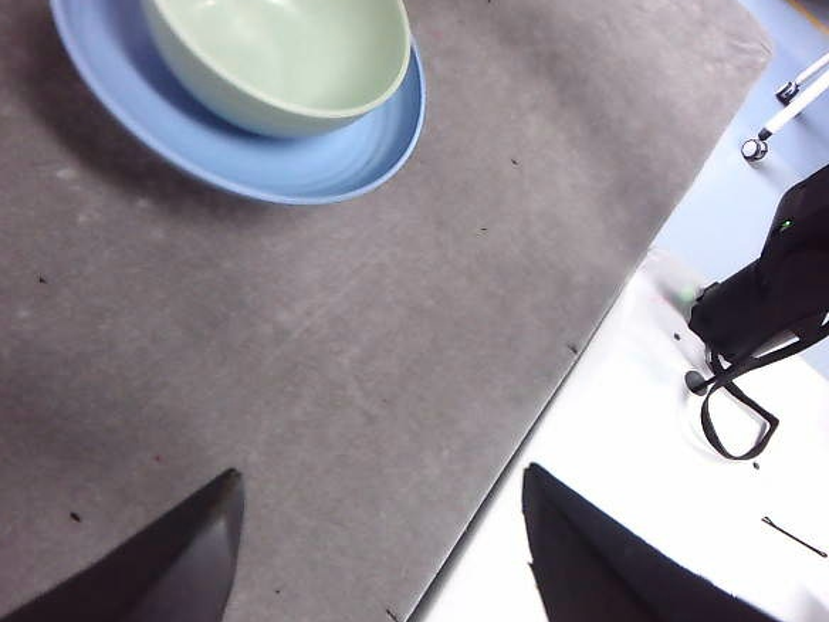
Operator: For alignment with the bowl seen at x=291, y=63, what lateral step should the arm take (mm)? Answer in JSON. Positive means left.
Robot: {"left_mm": 65}
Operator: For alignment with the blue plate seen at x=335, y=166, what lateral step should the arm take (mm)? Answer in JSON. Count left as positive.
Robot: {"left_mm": 33}
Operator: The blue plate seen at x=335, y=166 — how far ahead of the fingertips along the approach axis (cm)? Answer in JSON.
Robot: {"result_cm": 31.8}
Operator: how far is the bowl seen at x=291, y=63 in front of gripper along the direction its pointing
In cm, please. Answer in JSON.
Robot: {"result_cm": 37.5}
